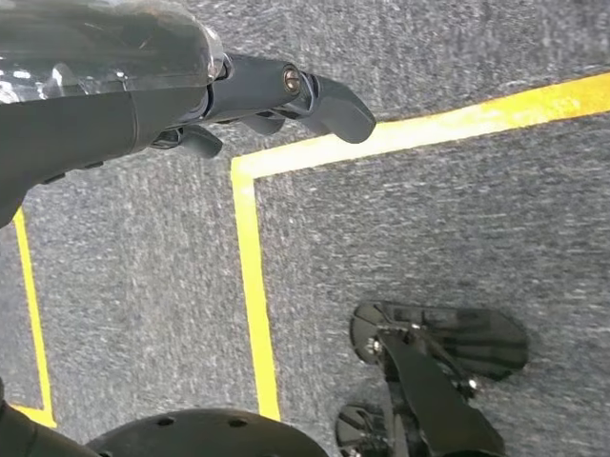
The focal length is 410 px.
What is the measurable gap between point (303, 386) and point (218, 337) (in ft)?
0.360

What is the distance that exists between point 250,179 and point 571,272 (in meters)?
0.291

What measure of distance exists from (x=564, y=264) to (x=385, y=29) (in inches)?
9.51

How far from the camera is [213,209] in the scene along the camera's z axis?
44.7 cm

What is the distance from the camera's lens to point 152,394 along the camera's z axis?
1.653 feet

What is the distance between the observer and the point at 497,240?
1.137ft

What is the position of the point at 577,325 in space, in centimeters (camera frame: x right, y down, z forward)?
(20.8, 7.5, 33.1)

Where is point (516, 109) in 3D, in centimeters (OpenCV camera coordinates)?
(16.4, -9.3, 33.4)

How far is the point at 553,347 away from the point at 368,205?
18.6cm

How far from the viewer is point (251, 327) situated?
441 mm

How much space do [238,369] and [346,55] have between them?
34.2cm

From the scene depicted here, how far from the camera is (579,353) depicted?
33.2 cm

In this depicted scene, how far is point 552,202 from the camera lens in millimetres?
331

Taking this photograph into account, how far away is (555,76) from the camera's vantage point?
324 millimetres

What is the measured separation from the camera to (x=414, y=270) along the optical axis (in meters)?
0.372

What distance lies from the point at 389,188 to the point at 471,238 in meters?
0.080

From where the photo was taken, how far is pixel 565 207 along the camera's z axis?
0.328 meters

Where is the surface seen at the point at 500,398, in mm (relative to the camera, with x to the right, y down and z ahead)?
(163, 143, 355)
